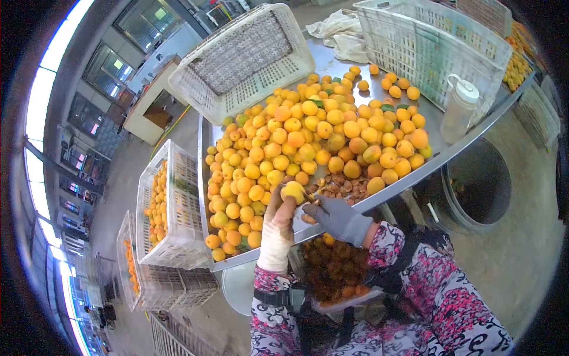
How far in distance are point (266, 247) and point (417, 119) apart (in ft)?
1.598

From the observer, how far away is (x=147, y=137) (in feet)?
5.467

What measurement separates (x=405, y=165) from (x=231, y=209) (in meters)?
0.472

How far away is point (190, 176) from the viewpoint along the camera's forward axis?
723 millimetres

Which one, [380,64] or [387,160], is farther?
[380,64]

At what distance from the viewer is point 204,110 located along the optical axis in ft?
2.257

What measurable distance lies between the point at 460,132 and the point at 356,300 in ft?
1.873

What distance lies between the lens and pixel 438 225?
472 mm

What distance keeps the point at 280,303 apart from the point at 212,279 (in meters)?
0.843

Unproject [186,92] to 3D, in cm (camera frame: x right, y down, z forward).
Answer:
(-42.8, -34.2, 56.4)

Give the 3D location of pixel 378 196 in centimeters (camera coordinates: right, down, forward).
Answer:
(18.4, 3.9, 36.4)

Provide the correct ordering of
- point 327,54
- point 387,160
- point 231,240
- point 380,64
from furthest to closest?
point 327,54, point 380,64, point 231,240, point 387,160

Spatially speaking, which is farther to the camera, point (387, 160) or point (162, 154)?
point (162, 154)

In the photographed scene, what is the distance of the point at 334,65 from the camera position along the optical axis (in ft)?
2.164

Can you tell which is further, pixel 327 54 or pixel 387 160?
pixel 327 54

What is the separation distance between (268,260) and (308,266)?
0.298 metres

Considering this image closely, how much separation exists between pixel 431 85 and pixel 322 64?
0.475 m

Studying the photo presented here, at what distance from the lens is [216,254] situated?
46.0cm

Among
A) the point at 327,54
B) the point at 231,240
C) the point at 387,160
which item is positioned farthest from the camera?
the point at 327,54

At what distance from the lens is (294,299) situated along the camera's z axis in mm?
283

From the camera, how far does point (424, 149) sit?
0.362 meters

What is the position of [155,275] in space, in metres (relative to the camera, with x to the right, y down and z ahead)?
(-0.645, 0.447, 0.567)

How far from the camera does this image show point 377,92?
1.867ft
